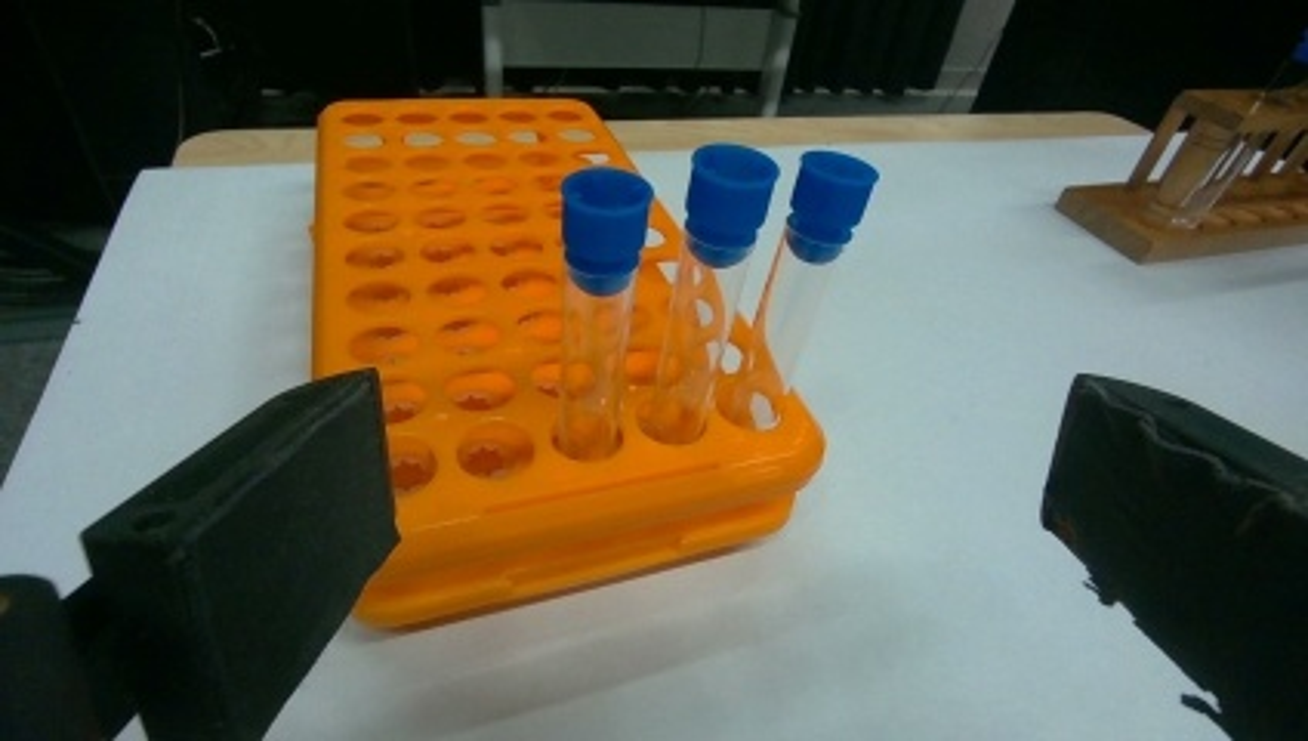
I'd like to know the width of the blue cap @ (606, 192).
15 millimetres
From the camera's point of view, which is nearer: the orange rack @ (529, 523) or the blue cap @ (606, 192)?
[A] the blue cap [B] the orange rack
A
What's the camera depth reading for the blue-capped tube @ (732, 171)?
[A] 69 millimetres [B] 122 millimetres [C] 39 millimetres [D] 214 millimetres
B
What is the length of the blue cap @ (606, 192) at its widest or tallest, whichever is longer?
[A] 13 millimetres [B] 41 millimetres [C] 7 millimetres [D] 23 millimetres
D
